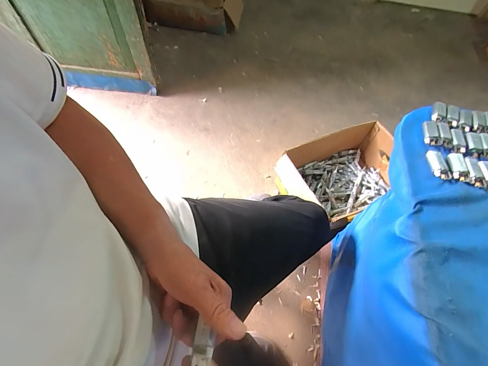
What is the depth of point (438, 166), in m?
0.383
